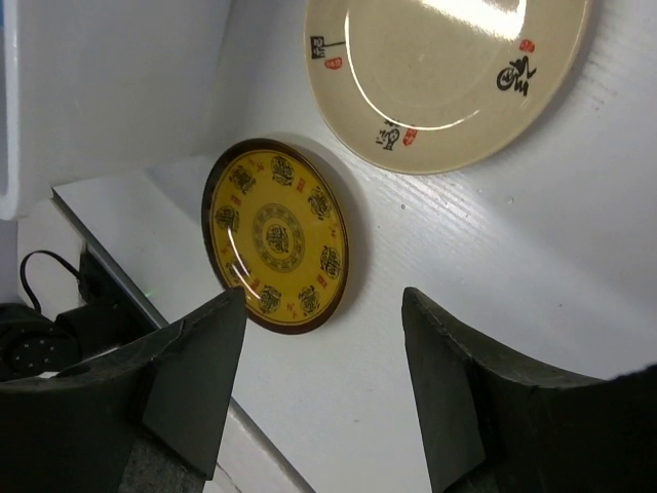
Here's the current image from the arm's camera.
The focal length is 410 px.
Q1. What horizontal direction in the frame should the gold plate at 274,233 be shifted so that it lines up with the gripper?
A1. right

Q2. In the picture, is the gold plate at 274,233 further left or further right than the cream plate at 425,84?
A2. left

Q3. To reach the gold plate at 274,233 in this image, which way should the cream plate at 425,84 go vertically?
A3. down

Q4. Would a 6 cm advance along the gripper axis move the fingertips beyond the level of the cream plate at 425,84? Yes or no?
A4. No.

